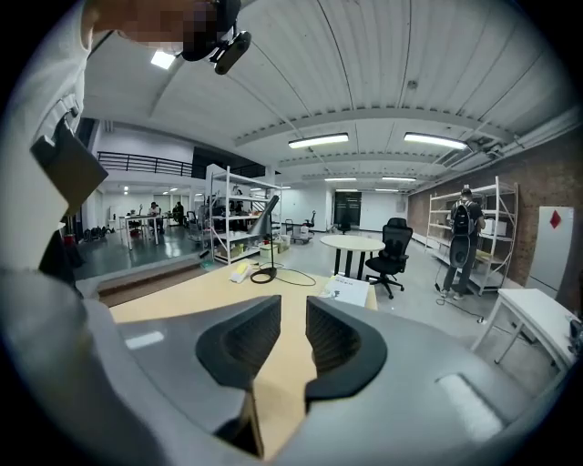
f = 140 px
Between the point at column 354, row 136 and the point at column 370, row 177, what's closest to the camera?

The point at column 354, row 136.

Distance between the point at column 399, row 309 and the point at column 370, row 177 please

About 4.34 meters.

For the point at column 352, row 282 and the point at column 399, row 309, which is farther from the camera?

The point at column 399, row 309.

